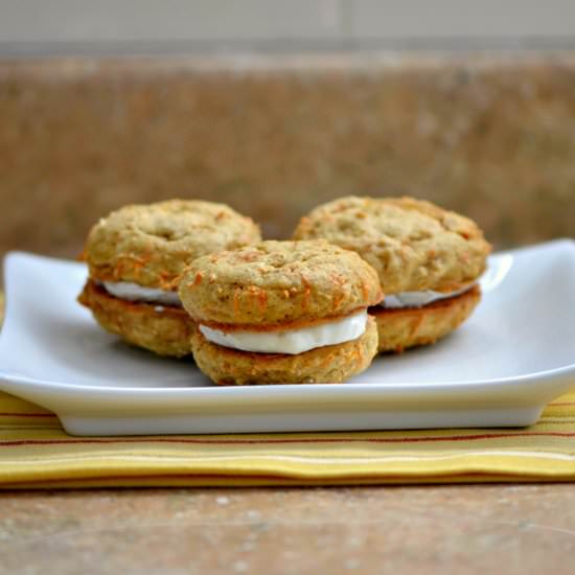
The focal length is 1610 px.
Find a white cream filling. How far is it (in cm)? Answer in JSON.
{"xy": [292, 337], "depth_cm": 51.4}
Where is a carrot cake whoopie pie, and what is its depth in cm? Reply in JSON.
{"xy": [281, 314], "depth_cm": 51.0}
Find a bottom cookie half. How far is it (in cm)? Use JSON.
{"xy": [286, 364], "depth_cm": 51.5}
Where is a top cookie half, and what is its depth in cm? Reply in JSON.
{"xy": [277, 284], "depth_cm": 51.1}
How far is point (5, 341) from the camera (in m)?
0.565
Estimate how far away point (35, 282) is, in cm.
64.9
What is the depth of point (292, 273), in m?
0.515
